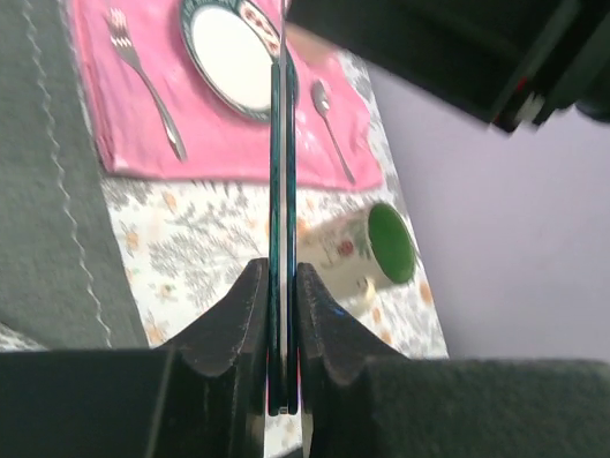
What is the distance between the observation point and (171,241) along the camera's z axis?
43.3 centimetres

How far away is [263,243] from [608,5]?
16.56 inches

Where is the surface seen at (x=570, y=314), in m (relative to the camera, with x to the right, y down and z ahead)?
(0.418, 0.134, 0.726)

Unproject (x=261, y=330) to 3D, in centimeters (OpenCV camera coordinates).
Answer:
(-0.9, 2.1, 9.5)

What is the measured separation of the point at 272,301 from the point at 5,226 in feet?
0.958

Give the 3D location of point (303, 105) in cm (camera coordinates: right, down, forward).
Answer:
(-0.2, -18.6, 67.8)

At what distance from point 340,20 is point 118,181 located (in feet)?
1.017

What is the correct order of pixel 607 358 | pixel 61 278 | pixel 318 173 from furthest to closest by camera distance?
1. pixel 607 358
2. pixel 318 173
3. pixel 61 278

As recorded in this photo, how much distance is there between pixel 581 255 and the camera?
718mm

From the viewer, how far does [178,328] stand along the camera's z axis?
1.348ft

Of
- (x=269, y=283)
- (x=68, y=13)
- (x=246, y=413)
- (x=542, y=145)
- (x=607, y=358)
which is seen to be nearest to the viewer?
(x=246, y=413)

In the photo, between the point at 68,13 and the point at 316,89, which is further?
the point at 316,89

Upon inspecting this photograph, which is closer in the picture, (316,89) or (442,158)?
(316,89)

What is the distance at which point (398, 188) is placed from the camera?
2.810 ft

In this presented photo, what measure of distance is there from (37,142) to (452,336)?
737mm

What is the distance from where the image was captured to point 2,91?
34.7cm

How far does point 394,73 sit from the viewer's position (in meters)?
0.165

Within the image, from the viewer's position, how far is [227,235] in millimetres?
491

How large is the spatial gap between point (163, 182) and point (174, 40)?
0.601 feet

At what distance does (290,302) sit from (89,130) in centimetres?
35.3

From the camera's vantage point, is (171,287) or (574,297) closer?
(171,287)

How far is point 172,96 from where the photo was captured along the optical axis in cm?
48.2

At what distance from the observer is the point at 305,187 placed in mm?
624
